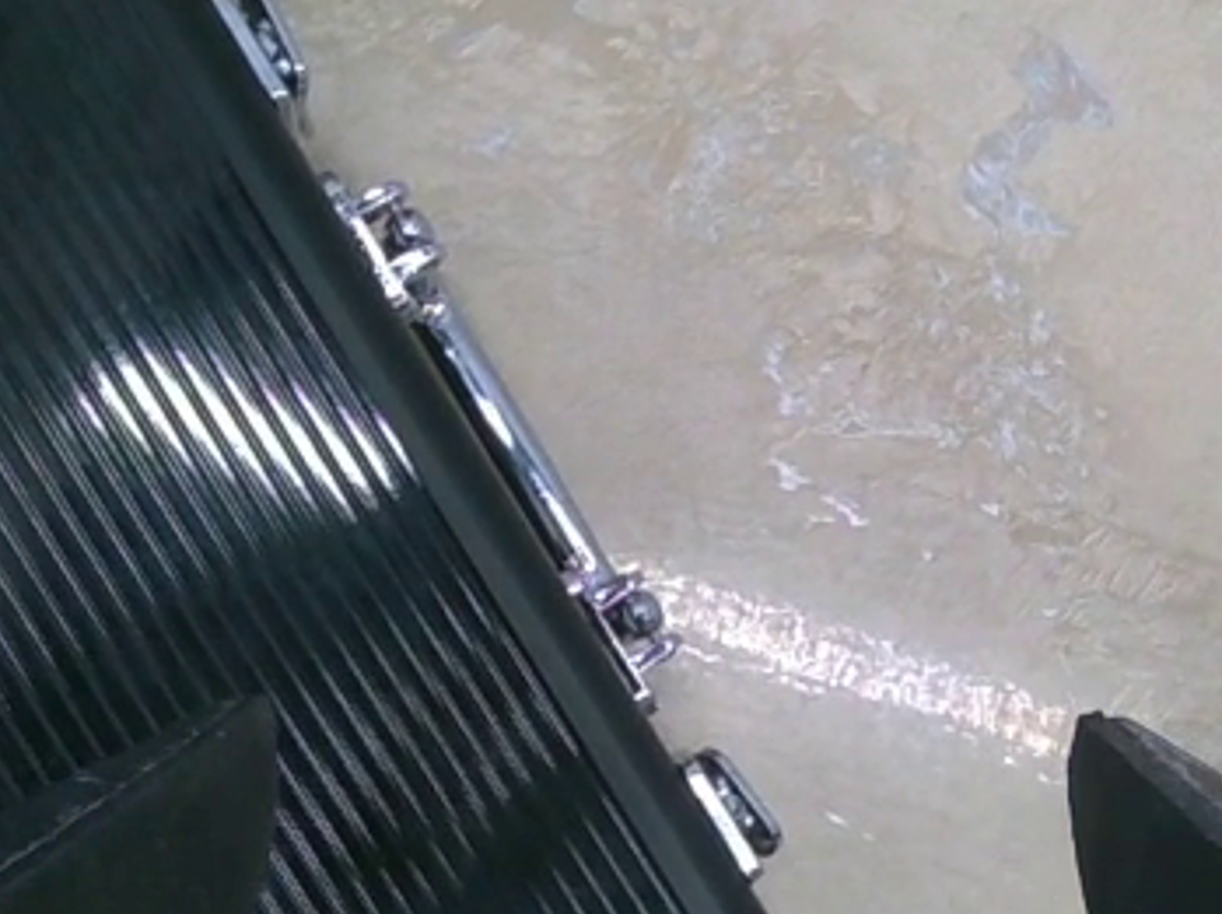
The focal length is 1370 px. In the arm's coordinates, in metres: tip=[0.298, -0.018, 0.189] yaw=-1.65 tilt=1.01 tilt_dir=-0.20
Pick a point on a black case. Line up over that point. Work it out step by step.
Black case: pixel (36, 435)
Where the gripper would land: (572, 737)
Offset right in the image: about -0.097 m
Offset up in the image: about 0.052 m
Image right, in the arm's axes = (cos(yaw), sin(yaw)) = (cos(-1.65), sin(-1.65)) = (-0.079, -0.997)
Image up, in the arm's axes = (-sin(yaw), cos(yaw)) = (0.997, -0.079)
Move = offset right * image right + offset up * image up = -0.097 * (-0.079, -0.997) + 0.052 * (0.997, -0.079) = (0.060, 0.093) m
Goal = tip + move = (0.298, -0.018) + (0.060, 0.093) = (0.358, 0.075) m
Length of the move = sqrt(0.060^2 + 0.093^2) = 0.111 m
Already lined up (within 0.02 m)? 0.111 >= 0.02, so no
